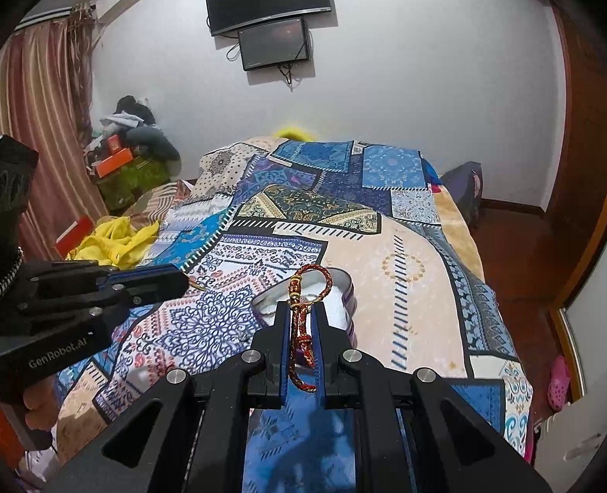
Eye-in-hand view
Along the camera's viewing axis, the spot at pixel (243, 80) is 119.4 cm out.
Along the camera's viewing axis, the spot at pixel (482, 293) is 23.6 cm out.
Along the camera's viewing axis, the spot at pixel (480, 289) is 23.8 cm out.
Along the camera's viewing axis, the spot at pixel (281, 390) is 6.5 cm out.
Along the camera's viewing axis, the spot at pixel (325, 421) is 14.0 cm out.
Along the camera's viewing axis, the spot at pixel (127, 163) is 121.2 cm out.
The camera is separated from the spot at pixel (479, 204) by 111.6 cm.
